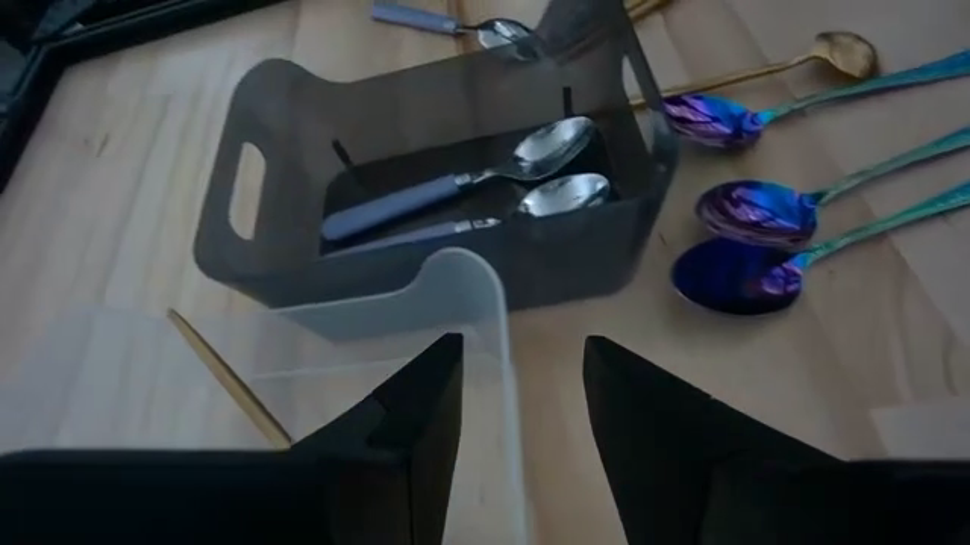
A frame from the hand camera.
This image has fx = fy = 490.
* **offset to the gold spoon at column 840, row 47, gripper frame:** 0.186 meters right, 0.083 meters up, 0.202 meters forward.
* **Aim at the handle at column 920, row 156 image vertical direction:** Up.
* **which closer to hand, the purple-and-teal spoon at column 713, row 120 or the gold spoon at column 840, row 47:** The purple-and-teal spoon.
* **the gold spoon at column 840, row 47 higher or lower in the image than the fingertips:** Higher.
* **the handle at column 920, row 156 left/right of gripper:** Right.
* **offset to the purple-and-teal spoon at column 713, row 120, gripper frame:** 0.107 meters right, 0.045 meters up, 0.171 meters forward.
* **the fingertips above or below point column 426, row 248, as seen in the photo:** Below.
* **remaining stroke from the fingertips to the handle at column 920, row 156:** 0.149 meters.
